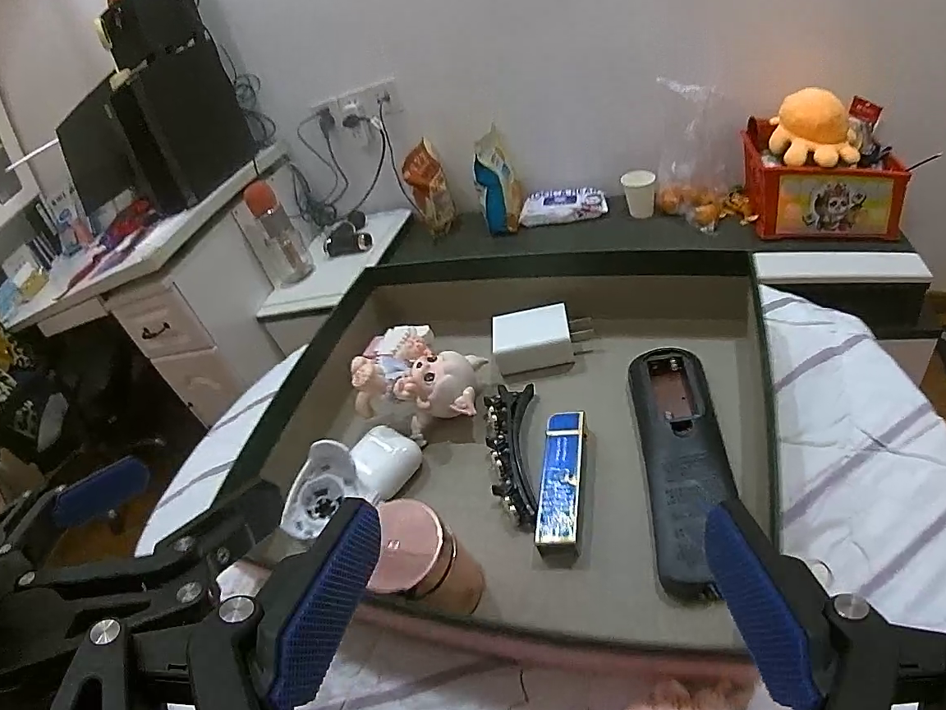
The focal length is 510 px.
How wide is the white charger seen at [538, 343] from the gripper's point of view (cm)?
5.0 centimetres
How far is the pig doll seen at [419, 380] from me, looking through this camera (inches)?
11.5 inches
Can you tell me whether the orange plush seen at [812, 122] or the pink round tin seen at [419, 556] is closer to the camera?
the pink round tin
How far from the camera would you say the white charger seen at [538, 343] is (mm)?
315 millimetres
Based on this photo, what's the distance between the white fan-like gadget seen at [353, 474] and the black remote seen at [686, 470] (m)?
0.168 metres
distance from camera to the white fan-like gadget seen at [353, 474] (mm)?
247 millimetres
